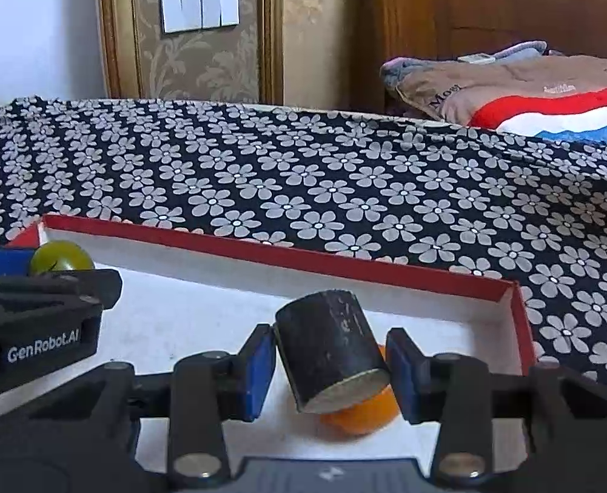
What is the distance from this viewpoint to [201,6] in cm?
86.3

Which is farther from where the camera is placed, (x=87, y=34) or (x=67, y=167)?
(x=87, y=34)

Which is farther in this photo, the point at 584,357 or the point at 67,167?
the point at 67,167

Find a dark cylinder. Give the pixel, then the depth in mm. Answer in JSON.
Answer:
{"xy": [328, 348], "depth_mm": 126}

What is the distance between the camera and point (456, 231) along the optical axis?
1.116 feet

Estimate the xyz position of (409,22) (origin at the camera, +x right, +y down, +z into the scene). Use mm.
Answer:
(267, -578, 1042)

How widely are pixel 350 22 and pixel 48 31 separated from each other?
768 millimetres

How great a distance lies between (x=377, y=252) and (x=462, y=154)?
196 millimetres

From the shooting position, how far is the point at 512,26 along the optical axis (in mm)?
1236

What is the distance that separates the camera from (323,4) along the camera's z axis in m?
1.037

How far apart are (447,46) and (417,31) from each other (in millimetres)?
128

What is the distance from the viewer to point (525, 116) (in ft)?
2.802

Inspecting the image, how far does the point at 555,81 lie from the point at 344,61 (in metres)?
0.618

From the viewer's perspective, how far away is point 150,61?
0.881 m

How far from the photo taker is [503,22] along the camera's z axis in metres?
1.209

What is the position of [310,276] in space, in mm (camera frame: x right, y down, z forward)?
(4, 17, 261)

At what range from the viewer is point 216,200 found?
37.4cm

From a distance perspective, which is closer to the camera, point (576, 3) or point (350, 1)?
point (350, 1)
